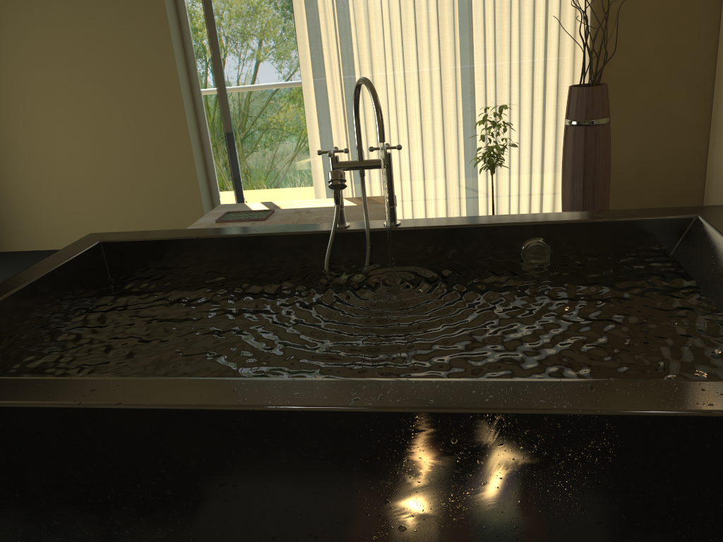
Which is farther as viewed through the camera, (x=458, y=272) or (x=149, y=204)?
(x=149, y=204)

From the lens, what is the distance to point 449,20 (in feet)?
12.2

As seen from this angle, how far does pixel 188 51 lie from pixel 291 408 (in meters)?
3.75

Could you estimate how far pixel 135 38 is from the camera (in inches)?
161

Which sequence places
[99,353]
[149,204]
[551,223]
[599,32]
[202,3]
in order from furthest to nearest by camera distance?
1. [149,204]
2. [202,3]
3. [599,32]
4. [551,223]
5. [99,353]

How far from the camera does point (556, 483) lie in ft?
3.31

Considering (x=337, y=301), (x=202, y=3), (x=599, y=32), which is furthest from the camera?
(x=202, y=3)

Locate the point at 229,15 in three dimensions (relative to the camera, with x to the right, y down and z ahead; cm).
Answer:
(-87, -162, 411)

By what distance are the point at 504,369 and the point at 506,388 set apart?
29cm

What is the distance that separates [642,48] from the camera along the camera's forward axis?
11.9 feet

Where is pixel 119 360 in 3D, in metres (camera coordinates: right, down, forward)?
(-0.59, 0.24, 1.52)

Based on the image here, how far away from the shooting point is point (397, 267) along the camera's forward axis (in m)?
1.92

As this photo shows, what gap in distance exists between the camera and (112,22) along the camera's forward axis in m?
4.09

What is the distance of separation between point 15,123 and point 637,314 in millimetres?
4451

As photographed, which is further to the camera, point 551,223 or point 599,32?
point 599,32

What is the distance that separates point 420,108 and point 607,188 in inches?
50.3

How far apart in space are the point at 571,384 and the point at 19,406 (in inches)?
38.4

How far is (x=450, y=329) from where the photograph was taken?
1.50 m

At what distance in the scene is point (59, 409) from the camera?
1.13 m

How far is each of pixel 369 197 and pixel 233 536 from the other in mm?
2742

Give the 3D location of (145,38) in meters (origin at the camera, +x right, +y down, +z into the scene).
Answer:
(-1.41, -1.46, 4.09)

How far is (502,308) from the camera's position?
158 cm

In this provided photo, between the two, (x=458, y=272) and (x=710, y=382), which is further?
(x=458, y=272)
